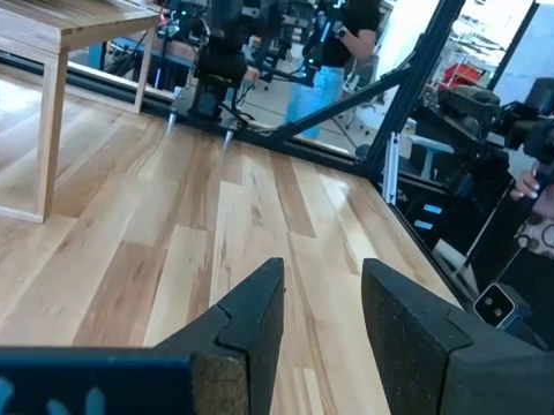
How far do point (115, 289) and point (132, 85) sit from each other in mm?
565

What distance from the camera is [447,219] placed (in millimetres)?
875

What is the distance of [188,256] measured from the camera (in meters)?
0.37

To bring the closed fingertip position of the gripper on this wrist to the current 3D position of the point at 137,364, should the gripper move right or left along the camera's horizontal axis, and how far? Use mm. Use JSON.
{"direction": "left", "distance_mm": 28}

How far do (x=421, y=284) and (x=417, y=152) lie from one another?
2000 mm

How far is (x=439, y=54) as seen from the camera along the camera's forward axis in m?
0.69

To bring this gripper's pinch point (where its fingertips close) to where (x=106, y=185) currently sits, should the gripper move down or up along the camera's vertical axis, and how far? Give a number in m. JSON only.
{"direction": "up", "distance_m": 0.046}

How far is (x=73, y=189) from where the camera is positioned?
408 mm

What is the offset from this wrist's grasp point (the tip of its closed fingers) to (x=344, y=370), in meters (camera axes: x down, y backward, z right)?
(0.116, -0.198, 0.041)

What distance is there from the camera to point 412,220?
0.87m

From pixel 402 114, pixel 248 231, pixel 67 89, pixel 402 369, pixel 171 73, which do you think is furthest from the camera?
pixel 171 73

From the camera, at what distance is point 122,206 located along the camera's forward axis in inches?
16.17

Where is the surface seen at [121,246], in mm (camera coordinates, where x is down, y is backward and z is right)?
(36, -355, -145)

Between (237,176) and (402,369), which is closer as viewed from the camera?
(402,369)

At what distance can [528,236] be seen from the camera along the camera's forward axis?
208.7 centimetres

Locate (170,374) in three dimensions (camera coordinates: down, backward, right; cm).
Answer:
(1.6, -3.5, -1.0)

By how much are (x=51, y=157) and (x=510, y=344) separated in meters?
0.36

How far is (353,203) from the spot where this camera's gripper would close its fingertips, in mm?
559

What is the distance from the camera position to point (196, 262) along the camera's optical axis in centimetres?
37.0

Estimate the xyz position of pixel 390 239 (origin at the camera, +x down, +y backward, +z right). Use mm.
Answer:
(49, -570, 176)

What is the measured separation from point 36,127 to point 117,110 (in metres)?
0.18

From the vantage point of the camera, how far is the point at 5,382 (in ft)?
0.12

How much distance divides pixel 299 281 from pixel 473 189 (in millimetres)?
643

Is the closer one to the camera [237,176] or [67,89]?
[237,176]

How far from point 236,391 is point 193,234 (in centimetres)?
37.1

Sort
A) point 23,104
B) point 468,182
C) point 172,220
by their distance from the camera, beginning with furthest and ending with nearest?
point 468,182 > point 23,104 > point 172,220

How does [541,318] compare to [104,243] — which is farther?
[541,318]
